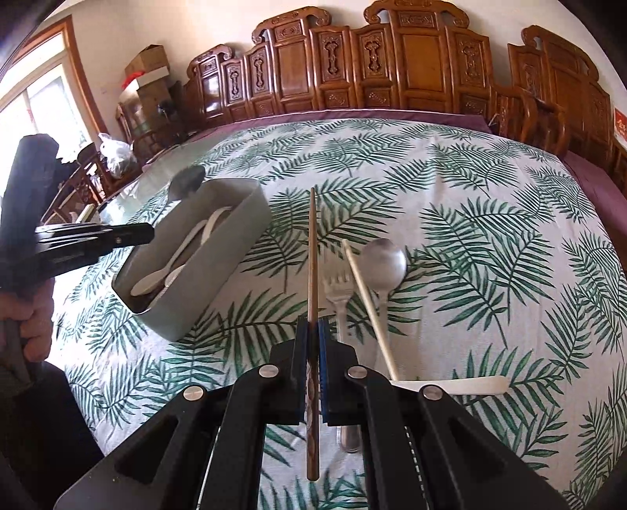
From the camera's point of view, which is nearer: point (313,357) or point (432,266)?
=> Of point (313,357) and point (432,266), the one in front from the camera's view is point (313,357).
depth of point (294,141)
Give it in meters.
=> Relative to the camera, point (294,141) sits at a depth of 0.496 m.
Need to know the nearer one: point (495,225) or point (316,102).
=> Weighing point (495,225) against point (316,102) for camera distance, the nearer is point (495,225).
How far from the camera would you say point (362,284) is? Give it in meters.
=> Point (362,284) appears at a camera distance of 0.200 m.
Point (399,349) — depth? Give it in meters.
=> In this image, the depth of point (399,349) is roughly 0.167 m.
